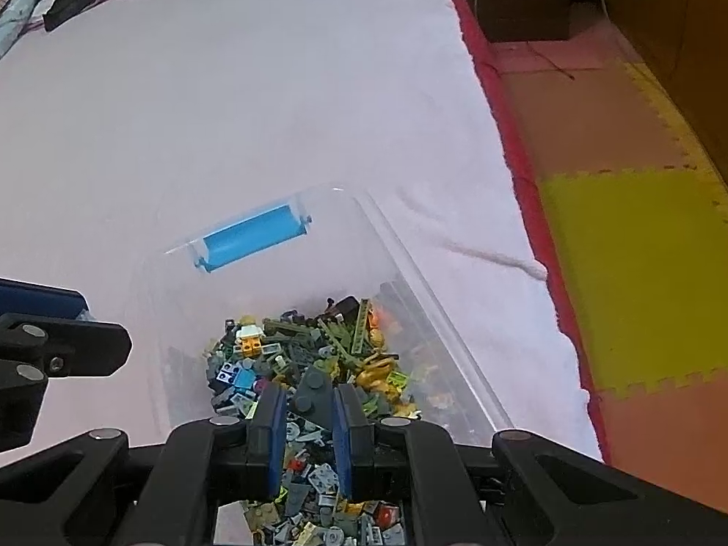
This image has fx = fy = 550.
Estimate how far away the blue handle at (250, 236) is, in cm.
45.9
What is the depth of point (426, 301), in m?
0.492
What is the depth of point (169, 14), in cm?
119.8
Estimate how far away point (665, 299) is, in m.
0.970
